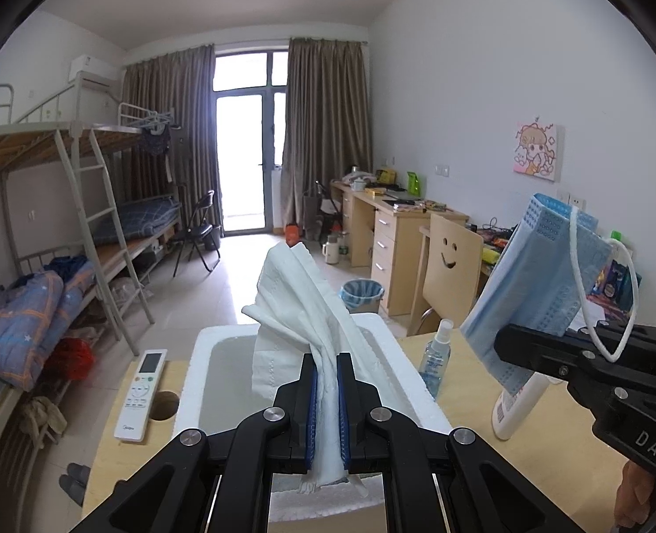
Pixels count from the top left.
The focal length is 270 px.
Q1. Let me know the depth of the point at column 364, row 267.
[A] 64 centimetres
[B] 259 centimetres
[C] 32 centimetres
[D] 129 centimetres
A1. [B] 259 centimetres

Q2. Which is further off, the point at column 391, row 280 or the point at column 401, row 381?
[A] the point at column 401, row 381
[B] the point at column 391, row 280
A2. [B] the point at column 391, row 280

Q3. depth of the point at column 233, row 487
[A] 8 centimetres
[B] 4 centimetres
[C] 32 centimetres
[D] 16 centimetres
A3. [B] 4 centimetres

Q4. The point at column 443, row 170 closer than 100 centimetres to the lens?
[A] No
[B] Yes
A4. [A] No

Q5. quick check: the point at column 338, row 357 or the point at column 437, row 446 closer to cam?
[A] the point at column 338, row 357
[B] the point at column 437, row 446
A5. [B] the point at column 437, row 446

